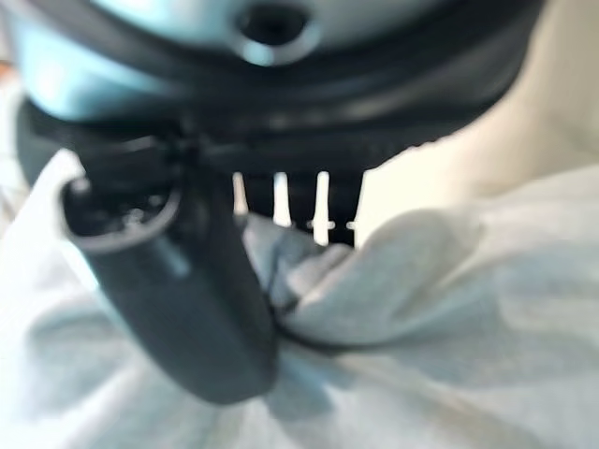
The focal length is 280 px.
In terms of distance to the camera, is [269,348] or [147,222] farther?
[269,348]

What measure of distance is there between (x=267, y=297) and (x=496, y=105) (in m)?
0.08

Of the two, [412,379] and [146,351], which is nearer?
[146,351]

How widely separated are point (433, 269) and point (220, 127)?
9.5 cm

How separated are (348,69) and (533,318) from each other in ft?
0.42

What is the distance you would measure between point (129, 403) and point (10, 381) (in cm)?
4.8

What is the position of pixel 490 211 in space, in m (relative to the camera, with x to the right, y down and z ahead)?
(0.091, -0.011, 0.134)

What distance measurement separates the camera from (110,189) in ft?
0.20

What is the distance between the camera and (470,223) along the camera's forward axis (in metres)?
0.12

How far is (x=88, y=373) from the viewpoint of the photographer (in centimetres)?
10.8

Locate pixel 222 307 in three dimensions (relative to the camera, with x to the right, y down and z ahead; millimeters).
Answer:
(-19, 18, 71)

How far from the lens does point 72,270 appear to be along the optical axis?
115mm

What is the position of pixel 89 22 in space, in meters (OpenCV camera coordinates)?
(-0.032, -0.032, 0.042)

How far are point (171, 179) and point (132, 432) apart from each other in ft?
0.34

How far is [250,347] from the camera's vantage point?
0.08 m

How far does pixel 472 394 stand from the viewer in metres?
0.11

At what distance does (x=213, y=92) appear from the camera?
5.0 centimetres

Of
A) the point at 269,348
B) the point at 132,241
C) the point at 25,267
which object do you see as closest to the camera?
the point at 132,241

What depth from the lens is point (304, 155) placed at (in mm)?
61

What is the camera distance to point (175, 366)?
0.08m

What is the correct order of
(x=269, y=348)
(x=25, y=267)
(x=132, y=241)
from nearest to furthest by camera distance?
1. (x=132, y=241)
2. (x=269, y=348)
3. (x=25, y=267)

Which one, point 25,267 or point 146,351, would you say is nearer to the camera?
point 146,351

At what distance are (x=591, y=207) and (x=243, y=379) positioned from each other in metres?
0.15
